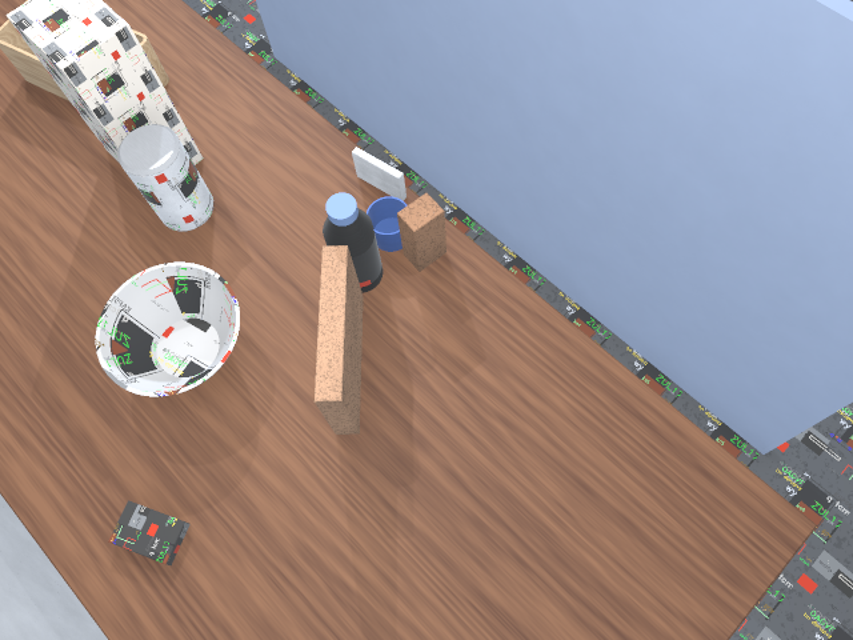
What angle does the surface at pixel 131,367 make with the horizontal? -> about 58°
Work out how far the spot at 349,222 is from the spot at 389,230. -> about 14.8 cm
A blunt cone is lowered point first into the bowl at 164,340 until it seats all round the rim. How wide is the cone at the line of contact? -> about 14.1 cm
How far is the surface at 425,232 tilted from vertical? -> about 1°
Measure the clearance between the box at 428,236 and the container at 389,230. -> about 0.5 cm
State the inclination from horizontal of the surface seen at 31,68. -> about 90°
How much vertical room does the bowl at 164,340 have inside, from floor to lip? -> about 5.9 cm
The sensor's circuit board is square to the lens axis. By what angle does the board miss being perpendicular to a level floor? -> about 67°
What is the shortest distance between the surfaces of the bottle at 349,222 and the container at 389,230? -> about 0.9 cm
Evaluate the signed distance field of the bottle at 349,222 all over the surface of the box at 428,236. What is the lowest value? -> about 2.8 cm
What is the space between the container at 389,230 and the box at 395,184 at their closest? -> about 2.0 cm
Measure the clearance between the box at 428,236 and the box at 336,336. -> about 6.8 cm
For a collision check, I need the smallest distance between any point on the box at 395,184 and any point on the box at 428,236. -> about 5.7 cm
